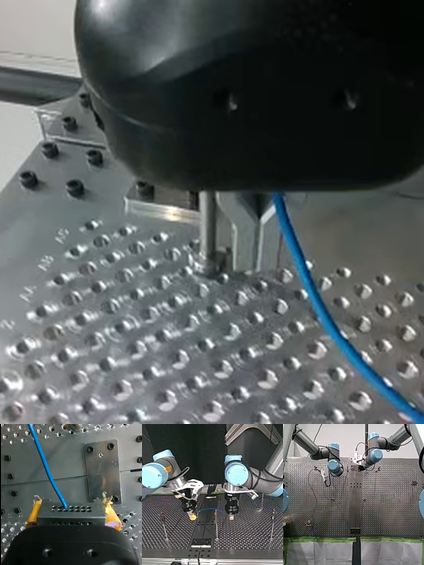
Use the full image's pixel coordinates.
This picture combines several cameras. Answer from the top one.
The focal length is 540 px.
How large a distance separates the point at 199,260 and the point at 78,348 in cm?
7.4

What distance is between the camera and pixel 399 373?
0.783 ft

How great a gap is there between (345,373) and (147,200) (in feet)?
0.472

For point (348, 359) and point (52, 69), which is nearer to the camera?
point (348, 359)

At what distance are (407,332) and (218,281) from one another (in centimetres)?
9.5

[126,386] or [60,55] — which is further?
[60,55]

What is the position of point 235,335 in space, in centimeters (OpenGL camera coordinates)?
(1.1, -5.8, -25.3)

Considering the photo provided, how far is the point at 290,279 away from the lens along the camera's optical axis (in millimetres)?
275

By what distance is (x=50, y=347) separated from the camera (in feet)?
0.802

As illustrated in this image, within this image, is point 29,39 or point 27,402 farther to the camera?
point 29,39

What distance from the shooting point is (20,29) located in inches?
66.63

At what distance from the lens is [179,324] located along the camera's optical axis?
0.255 m

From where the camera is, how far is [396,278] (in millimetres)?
278

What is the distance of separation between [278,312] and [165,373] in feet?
0.212

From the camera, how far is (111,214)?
1.011 feet

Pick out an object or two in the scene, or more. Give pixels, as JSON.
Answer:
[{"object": "blue cable", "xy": [329, 325]}]

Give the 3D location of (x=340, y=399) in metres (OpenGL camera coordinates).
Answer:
(0.055, -0.081, -0.228)

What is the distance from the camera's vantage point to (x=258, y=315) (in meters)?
0.260
